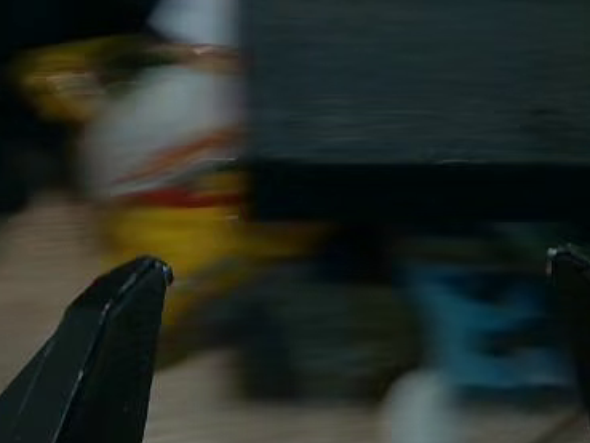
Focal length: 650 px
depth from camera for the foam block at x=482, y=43 7.5 in
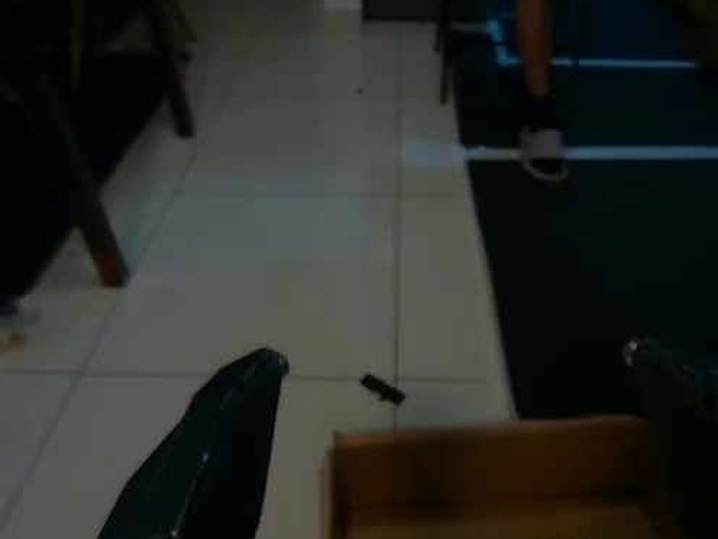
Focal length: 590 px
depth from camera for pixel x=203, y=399 3.6 in
